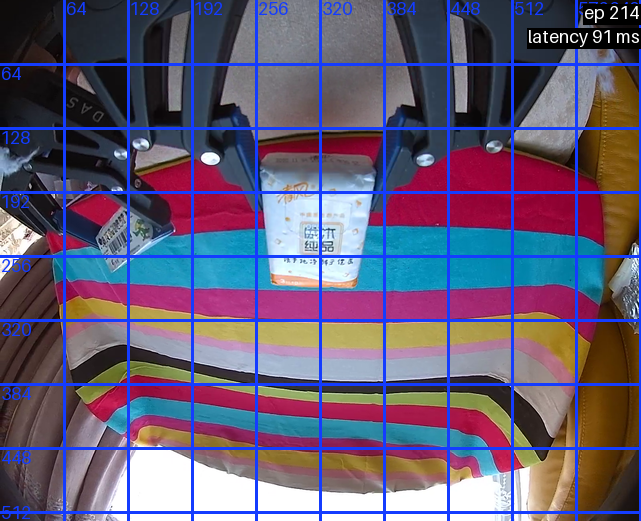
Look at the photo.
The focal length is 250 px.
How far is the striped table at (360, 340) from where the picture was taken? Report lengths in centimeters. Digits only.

25.7

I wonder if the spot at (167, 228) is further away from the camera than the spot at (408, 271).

Nope.

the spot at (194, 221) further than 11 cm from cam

Yep.

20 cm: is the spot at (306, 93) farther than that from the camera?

Nope.

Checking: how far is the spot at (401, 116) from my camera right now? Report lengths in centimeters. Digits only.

6.2

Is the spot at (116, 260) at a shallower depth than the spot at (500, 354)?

Yep.

